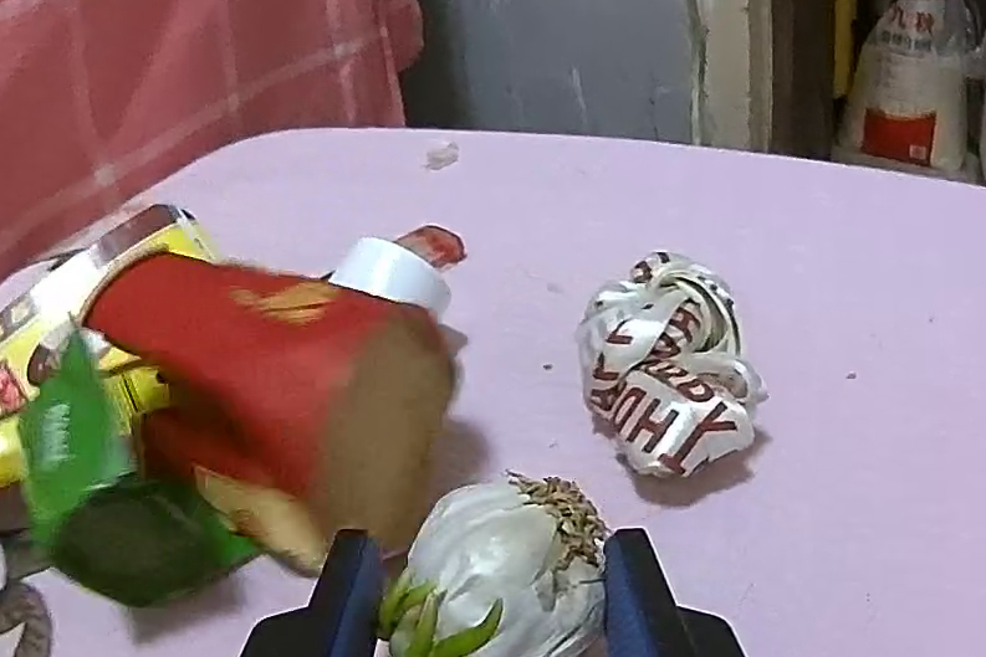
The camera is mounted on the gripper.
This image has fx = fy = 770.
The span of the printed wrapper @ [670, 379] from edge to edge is 0.038 meters.
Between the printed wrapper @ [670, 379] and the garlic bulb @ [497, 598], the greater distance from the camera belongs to the printed wrapper.
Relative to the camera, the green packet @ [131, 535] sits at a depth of 0.131 meters.
